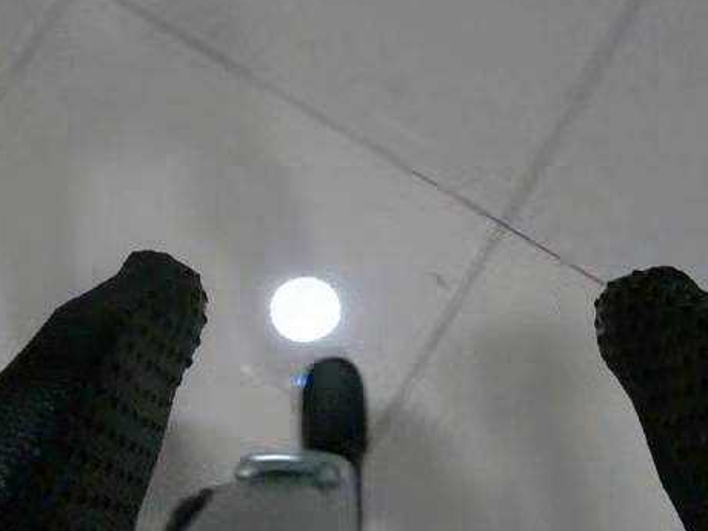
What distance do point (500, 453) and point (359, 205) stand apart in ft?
0.920

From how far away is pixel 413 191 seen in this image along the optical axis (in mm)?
643

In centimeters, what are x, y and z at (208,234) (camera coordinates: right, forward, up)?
(-15.1, 64.8, 3.2)

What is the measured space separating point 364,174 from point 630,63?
1.006ft

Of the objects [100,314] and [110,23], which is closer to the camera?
[100,314]

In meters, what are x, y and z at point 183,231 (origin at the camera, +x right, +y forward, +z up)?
(-0.177, 0.649, 0.036)

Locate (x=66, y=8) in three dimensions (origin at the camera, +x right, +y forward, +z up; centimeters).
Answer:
(-32.0, 68.4, 28.7)

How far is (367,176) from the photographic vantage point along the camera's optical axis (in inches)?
25.48

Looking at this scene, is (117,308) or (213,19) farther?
(213,19)

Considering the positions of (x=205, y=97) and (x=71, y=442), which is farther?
(x=205, y=97)

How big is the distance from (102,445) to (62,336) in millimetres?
14

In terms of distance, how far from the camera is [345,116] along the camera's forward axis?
2.147 feet

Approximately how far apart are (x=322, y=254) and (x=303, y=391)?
5.42 inches

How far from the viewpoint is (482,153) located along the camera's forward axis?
2.111 feet

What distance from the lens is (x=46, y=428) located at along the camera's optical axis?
62mm

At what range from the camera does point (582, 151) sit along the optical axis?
0.638 metres

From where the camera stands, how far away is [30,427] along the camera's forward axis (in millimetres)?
61

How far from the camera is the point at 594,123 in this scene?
64.0 cm

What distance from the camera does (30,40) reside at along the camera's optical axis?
0.683m

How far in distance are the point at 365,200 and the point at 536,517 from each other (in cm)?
34.7

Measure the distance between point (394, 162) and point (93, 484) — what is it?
0.597m
